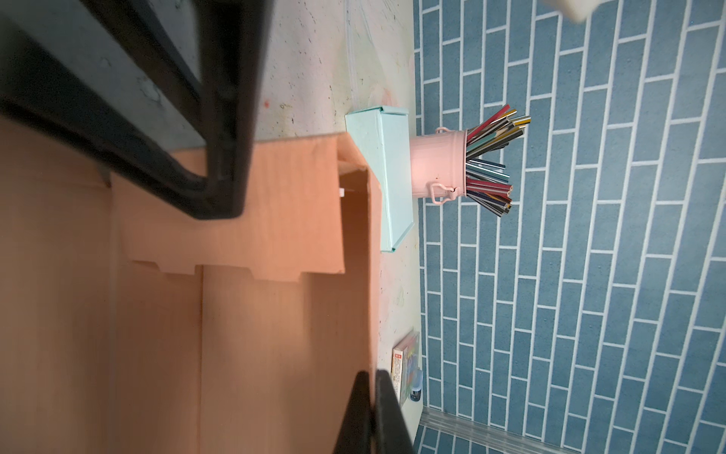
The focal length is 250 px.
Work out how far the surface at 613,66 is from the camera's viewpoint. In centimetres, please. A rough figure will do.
Estimated at 45 centimetres.
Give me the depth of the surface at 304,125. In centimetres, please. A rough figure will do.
22 centimetres from the camera.
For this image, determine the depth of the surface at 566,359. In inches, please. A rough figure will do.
Depth: 23 inches.
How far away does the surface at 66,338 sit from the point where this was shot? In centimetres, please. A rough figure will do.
The camera is 9 centimetres from the surface at 66,338.
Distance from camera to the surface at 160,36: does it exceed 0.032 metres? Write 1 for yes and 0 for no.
1
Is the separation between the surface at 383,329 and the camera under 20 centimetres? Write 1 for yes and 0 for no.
0
